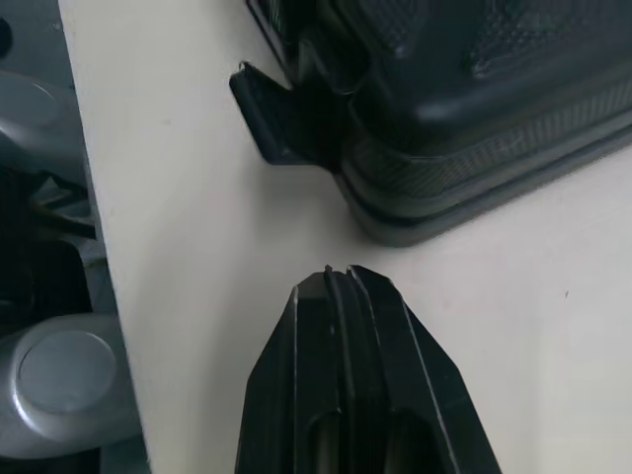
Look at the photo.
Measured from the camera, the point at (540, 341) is 10.8 cm away.
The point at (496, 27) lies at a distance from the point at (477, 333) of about 7.8 cm.
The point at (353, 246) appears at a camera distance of 12.3 cm.
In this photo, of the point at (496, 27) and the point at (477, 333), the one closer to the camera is the point at (496, 27).
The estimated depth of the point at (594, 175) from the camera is 11.8 cm.
